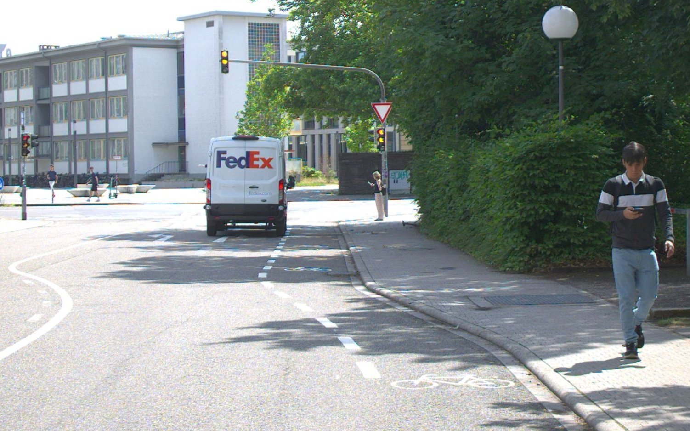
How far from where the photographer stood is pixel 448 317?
16.7m

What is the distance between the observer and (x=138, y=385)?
1145 centimetres

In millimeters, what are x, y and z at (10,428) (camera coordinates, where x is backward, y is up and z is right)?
(-9424, -1264, -2005)

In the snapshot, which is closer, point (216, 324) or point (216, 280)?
point (216, 324)

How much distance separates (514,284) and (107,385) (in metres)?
10.1

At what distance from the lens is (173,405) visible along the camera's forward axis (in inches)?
414

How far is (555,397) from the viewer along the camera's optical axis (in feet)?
35.9

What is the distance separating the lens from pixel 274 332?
15.4 meters

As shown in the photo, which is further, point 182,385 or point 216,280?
point 216,280

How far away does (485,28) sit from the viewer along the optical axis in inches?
1141

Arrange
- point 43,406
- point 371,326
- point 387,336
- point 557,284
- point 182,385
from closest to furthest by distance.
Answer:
1. point 43,406
2. point 182,385
3. point 387,336
4. point 371,326
5. point 557,284

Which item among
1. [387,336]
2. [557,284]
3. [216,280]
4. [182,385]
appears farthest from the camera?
[216,280]

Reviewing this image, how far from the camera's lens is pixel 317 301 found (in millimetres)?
19397

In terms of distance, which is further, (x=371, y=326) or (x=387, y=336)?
(x=371, y=326)

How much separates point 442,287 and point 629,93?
9.39 meters

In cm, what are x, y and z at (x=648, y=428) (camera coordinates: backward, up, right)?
(-924, -124, 177)

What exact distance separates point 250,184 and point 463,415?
2956 centimetres

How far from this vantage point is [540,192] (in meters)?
22.5

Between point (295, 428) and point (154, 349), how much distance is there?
4.47m

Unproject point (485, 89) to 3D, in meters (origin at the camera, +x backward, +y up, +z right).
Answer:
(-28.97, 2.31, 2.58)

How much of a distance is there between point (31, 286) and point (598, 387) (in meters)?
12.3

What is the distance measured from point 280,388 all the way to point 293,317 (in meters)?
5.58

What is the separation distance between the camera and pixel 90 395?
11.0 metres
